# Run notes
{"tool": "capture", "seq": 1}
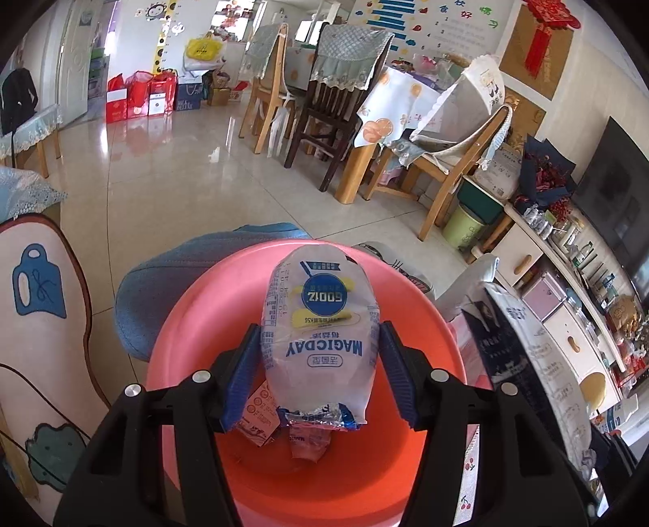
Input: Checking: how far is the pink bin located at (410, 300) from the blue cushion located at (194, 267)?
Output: approx 199 millimetres
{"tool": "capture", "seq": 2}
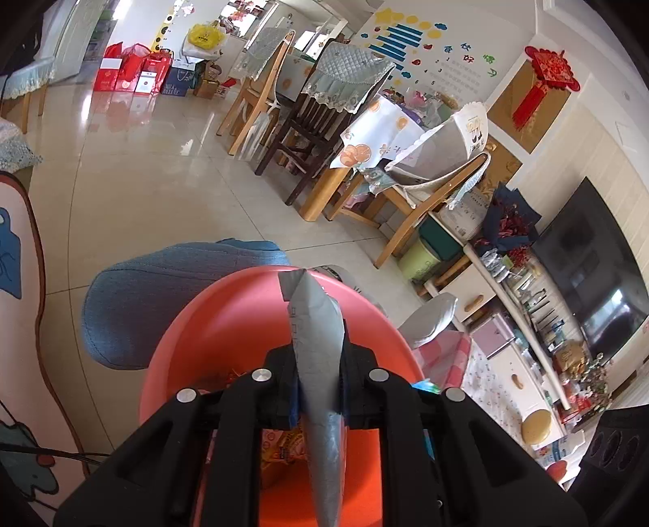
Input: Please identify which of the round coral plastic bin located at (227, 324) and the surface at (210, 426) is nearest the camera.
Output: Pretty sure it's the surface at (210, 426).
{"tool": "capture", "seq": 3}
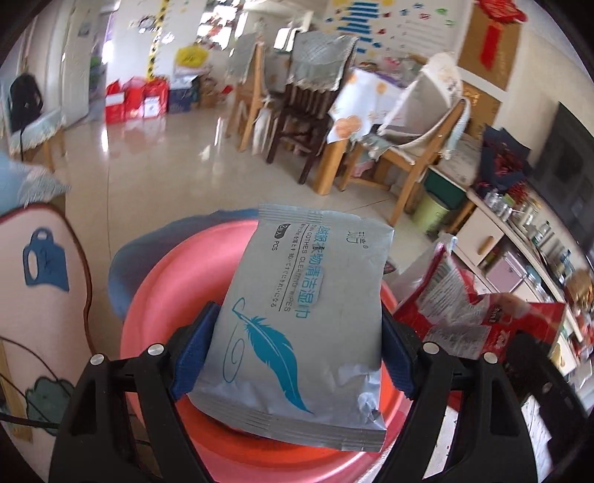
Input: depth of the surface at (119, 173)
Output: It's 1075 millimetres away.
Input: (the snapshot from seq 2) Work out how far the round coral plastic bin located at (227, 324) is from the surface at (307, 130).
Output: 1266 millimetres
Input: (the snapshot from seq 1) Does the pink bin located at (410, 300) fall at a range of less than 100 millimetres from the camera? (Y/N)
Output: N
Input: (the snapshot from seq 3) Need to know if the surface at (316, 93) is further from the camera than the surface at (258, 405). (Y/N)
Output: Y
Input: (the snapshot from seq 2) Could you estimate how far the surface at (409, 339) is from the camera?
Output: Roughly 381 millimetres.
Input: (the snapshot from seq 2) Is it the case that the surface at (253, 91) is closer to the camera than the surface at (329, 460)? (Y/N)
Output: N
